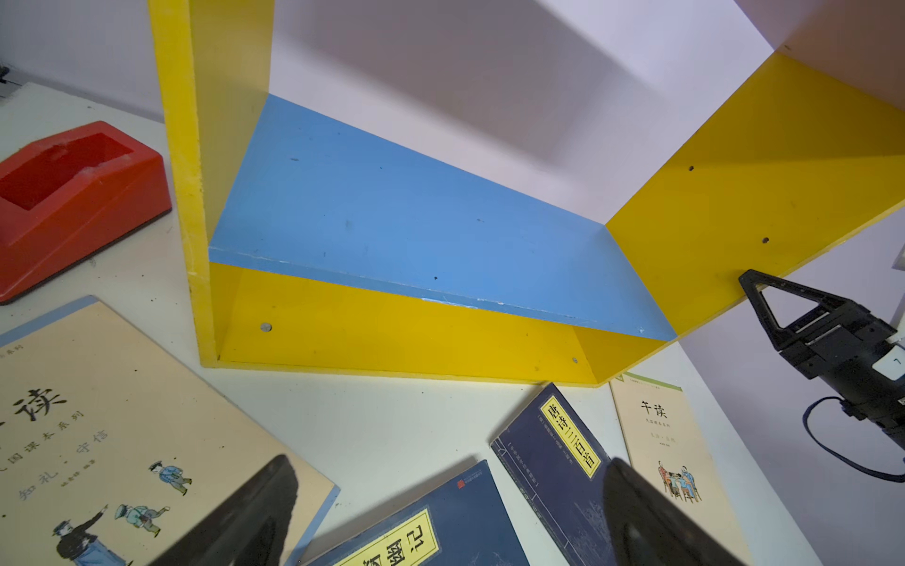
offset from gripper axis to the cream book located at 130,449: 22.8 centimeters left / 10.9 centimeters down
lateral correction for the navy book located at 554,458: right
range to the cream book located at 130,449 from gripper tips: 26.9 centimeters
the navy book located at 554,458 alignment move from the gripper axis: 12.5 centimeters right / 24.8 centimeters down
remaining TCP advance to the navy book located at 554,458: 18.8 centimeters
